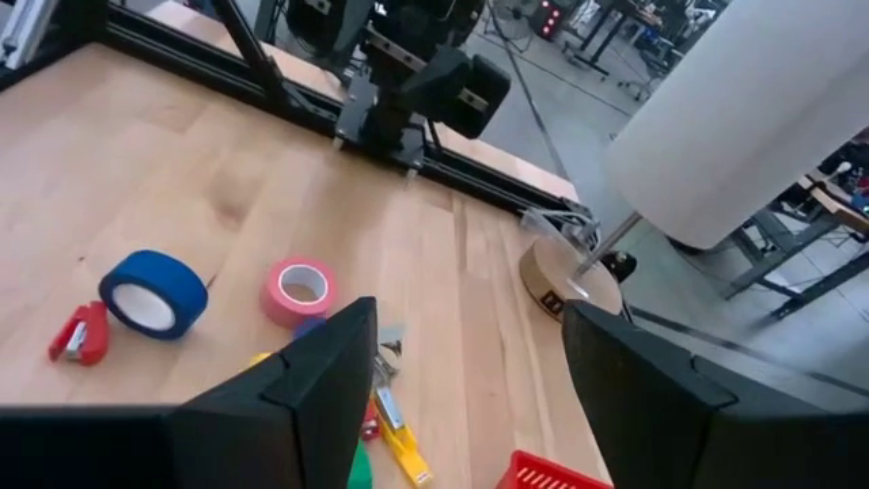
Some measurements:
Prompt: Tell me whether the blue tape roll located at column 152, row 290 is left or right of the end effector.
Response: Left.

Prompt: How far forward, along the gripper's axis, is the blue tape roll located at column 152, row 290 from the tips of the jaws in metres?
Response: 0.153 m.

